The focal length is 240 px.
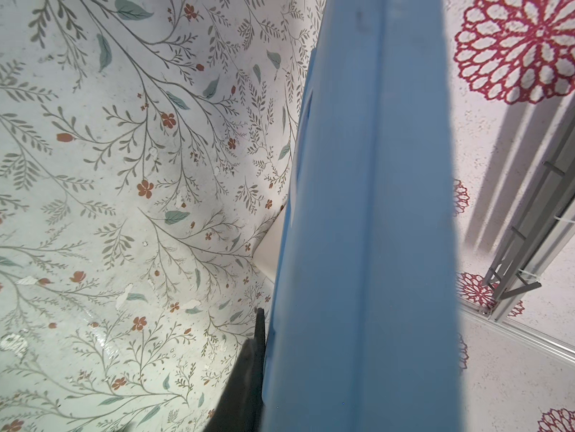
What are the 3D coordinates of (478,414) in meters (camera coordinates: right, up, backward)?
(0.570, -0.556, -0.755)

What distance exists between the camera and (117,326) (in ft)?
0.92

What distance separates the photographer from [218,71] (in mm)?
285

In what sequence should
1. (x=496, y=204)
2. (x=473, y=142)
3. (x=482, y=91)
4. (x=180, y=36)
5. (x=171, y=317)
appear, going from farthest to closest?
(x=496, y=204), (x=473, y=142), (x=482, y=91), (x=171, y=317), (x=180, y=36)

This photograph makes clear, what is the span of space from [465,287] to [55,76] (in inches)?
43.90

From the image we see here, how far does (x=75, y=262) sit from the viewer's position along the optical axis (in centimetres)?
22.7

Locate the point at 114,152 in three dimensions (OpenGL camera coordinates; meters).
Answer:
(-0.167, 0.058, -0.226)

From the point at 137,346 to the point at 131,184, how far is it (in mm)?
201

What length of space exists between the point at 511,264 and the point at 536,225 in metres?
0.12

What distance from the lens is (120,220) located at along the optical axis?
0.808ft

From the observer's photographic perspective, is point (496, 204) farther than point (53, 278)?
Yes

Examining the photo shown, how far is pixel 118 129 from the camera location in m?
0.22

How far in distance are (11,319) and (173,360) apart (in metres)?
0.21

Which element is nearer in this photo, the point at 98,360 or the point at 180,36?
the point at 180,36

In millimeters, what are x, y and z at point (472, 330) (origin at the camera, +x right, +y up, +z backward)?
(646, -376, -881)

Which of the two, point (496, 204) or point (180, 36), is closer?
point (180, 36)

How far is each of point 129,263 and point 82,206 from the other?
78mm

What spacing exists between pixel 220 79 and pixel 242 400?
311 millimetres

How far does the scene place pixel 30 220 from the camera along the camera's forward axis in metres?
0.19

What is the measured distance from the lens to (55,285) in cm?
22.2

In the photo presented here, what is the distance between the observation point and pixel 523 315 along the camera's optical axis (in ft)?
2.57

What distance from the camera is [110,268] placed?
9.95 inches

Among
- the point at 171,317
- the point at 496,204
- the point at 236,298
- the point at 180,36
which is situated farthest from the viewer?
the point at 496,204
